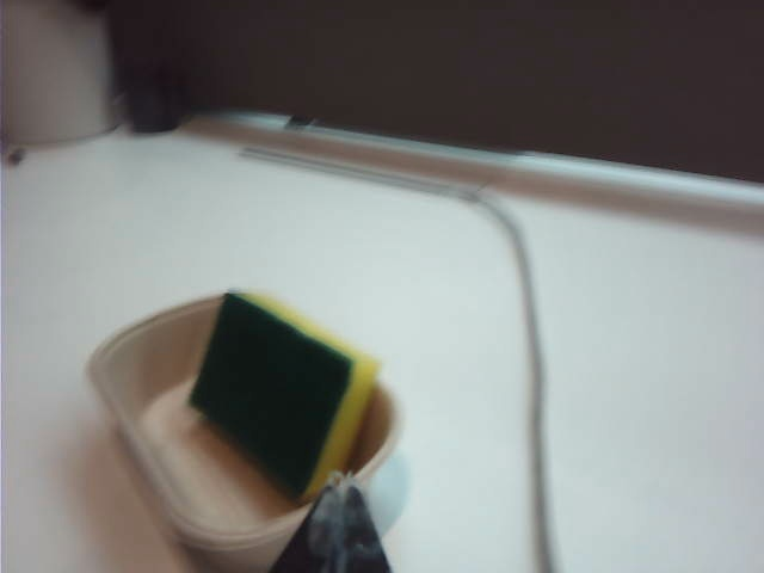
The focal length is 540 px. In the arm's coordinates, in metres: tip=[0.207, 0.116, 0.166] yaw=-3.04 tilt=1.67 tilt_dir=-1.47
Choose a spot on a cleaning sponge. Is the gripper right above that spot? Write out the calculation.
Cleaning sponge: at (283, 389)
Spot straight below the gripper: below the image
Gap right in the image: about -0.055 m
Gap up in the image: about 0.158 m
Image right, in the arm's axes = (cos(yaw), sin(yaw)) = (cos(-3.04), sin(-3.04)) = (-0.995, -0.101)
Image up, in the arm's axes = (-sin(yaw), cos(yaw)) = (0.101, -0.995)
Move = gap right * image right + gap up * image up = -0.055 * (-0.995, -0.101) + 0.158 * (0.101, -0.995) = (0.071, -0.152) m
Goal = tip + move = (0.207, 0.116) + (0.071, -0.152) = (0.278, -0.036) m
Length of the move = sqrt(0.071^2 + (-0.152)^2) = 0.168 m
Lined up (within 0.02 m)? 0.168 >= 0.02, so no
